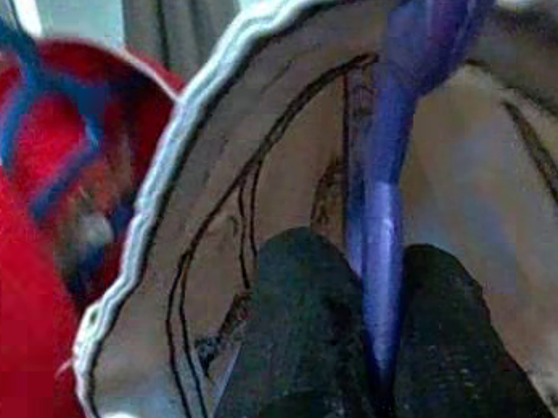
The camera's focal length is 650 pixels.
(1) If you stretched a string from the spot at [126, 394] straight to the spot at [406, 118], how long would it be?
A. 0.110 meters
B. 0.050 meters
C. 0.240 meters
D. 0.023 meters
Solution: A
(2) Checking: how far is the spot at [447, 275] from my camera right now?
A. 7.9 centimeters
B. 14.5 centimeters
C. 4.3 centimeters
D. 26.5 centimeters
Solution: A
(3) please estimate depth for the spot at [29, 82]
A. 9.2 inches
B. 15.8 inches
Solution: A
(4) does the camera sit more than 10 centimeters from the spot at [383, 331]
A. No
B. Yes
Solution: A
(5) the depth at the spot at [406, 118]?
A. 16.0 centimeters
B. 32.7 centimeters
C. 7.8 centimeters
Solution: C
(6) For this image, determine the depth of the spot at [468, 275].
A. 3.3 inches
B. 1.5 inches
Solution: A
